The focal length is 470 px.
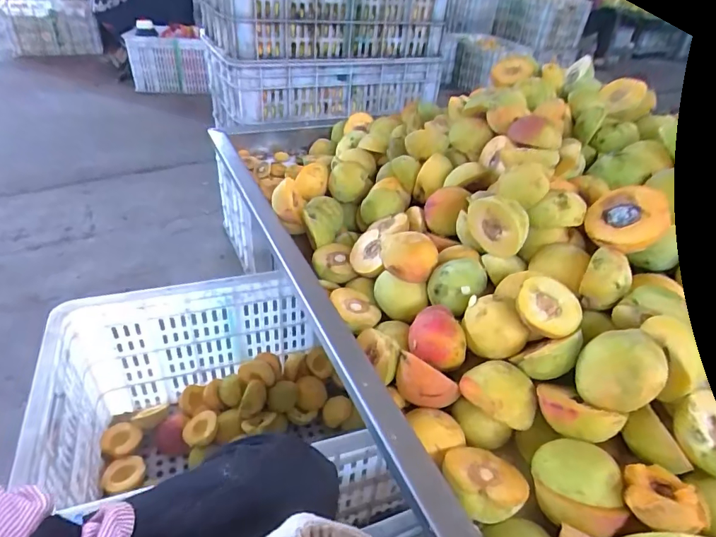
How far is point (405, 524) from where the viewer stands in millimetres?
482

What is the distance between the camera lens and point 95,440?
0.76 metres

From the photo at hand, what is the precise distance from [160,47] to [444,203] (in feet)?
7.70

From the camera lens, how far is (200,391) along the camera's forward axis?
0.87 m

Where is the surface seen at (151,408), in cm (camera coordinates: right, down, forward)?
(-38.3, 25.9, 86.5)

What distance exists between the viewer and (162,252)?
138.2cm

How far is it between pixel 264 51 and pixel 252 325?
536 millimetres

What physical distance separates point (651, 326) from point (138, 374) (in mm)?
782

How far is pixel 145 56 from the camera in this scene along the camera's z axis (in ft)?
7.91

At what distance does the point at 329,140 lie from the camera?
90.3cm

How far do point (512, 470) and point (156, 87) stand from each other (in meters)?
2.73

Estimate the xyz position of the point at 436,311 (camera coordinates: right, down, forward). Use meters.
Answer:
(0.076, 0.042, 0.449)

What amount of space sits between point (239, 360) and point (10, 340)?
1.856ft

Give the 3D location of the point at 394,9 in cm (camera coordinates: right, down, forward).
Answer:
(8.1, -58.4, 105.0)

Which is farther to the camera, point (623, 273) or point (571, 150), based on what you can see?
point (571, 150)

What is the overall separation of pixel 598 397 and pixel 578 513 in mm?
86

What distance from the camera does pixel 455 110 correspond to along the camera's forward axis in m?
0.69

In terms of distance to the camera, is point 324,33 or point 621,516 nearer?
point 621,516

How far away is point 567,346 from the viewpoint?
0.39 meters

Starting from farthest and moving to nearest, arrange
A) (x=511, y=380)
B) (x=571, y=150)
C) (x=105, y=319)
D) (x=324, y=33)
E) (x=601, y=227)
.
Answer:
(x=324, y=33) > (x=105, y=319) > (x=571, y=150) > (x=601, y=227) > (x=511, y=380)

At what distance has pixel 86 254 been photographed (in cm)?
130.6

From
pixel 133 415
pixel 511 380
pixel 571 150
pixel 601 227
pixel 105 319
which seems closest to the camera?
pixel 511 380

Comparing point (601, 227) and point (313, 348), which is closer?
point (601, 227)
